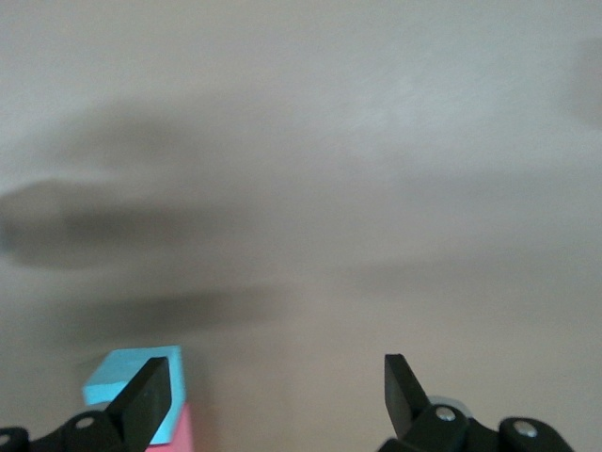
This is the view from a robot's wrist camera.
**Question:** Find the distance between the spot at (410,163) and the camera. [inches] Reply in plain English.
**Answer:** Estimated at 13.2 inches.

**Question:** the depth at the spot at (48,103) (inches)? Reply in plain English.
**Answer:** That's 11.8 inches.

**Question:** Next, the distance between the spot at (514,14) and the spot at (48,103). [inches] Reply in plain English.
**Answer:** Around 16.1 inches.

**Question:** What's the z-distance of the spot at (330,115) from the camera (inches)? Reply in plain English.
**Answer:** I'd estimate 12.6 inches.

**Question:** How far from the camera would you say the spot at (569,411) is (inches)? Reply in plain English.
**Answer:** I'd say 15.5 inches.

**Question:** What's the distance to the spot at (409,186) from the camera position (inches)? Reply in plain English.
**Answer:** Depth: 13.3 inches.

